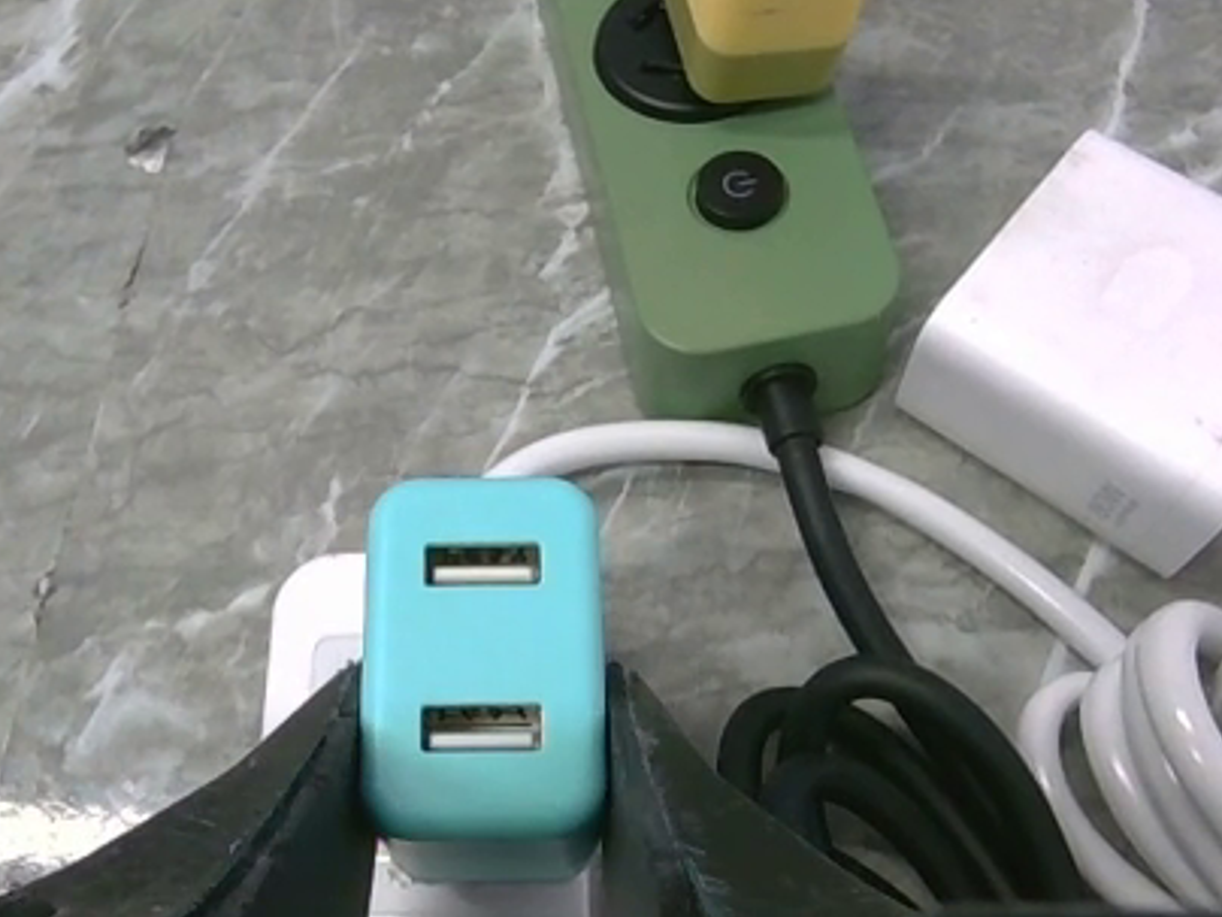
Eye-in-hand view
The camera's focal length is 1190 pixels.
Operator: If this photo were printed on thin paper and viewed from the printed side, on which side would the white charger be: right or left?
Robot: right
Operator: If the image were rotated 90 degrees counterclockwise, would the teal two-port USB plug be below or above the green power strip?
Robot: below
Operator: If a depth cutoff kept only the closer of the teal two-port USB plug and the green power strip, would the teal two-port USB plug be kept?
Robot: yes
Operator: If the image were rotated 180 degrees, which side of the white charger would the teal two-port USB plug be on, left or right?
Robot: right
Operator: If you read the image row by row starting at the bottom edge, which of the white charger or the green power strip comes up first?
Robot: the white charger
